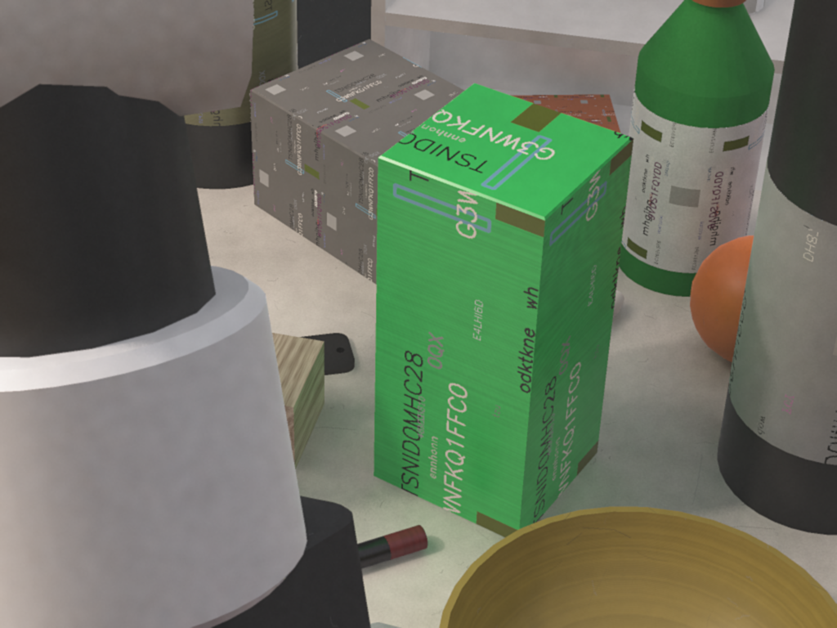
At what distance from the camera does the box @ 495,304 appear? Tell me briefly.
It's roughly 67.9 cm from the lens.
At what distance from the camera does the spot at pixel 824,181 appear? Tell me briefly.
It's roughly 65.9 cm from the lens.
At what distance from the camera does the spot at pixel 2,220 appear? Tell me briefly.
It's roughly 31.4 cm from the lens.
